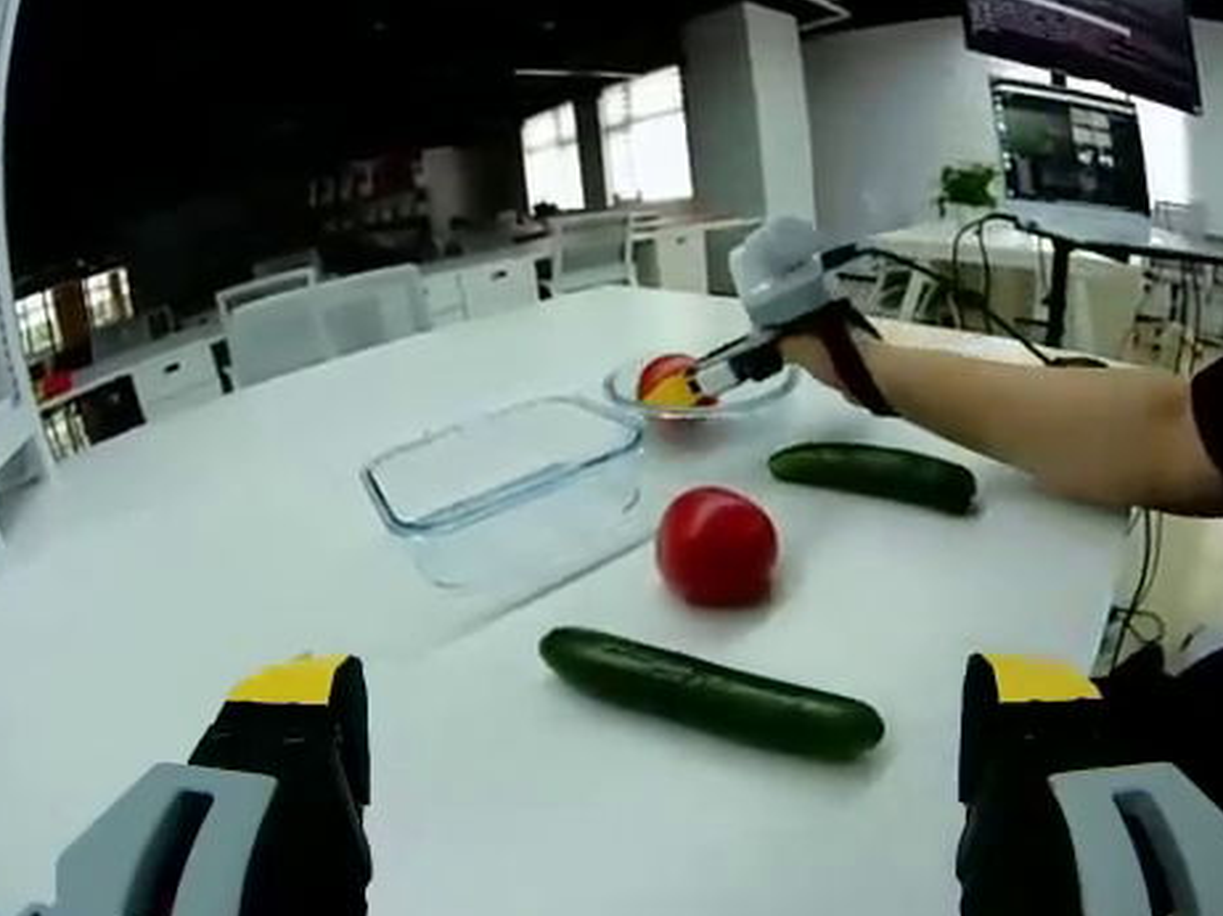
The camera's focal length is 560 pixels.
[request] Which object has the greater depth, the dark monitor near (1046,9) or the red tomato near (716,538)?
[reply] the dark monitor
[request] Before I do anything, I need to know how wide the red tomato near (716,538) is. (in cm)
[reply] around 6.6 centimeters
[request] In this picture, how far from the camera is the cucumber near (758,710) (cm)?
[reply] around 19.9 centimeters
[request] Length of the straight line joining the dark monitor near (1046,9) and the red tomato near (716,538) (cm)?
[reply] around 90.5 centimeters
